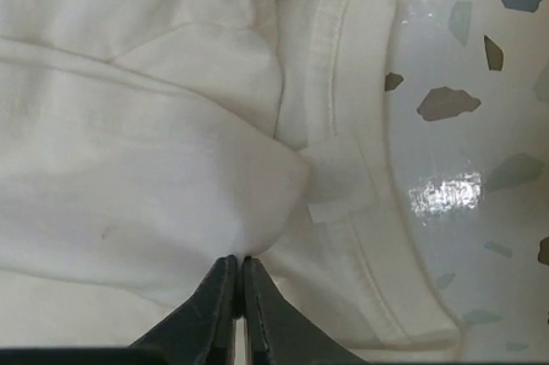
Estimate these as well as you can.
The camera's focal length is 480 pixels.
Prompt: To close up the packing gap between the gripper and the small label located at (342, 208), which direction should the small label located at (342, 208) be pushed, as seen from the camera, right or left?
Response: left

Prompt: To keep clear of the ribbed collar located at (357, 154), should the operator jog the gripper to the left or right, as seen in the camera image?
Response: left

